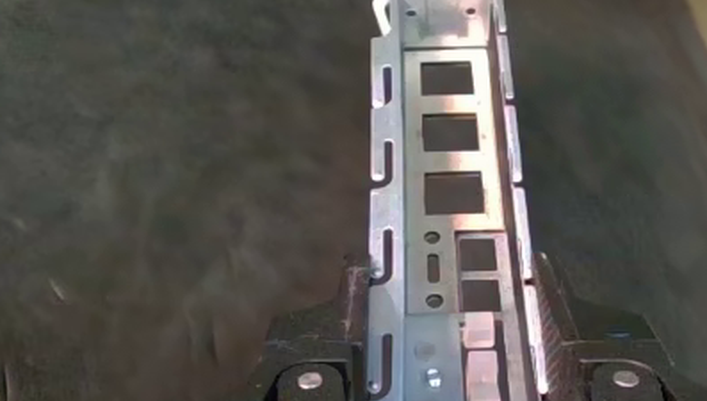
Q1. depth from camera for the surface at [389, 49]
Answer in m. Just the number.
A1. 0.203

Q2. The surface at [389, 49] and the surface at [511, 380]: distance? Answer in m. Just the number.
A2. 0.094

Q3. Find the depth of the surface at [408, 252]. Answer in m. Just the number.
A3. 0.169

Q4. distance from camera to the surface at [437, 294]? Answer in m. Just the number.
A4. 0.163

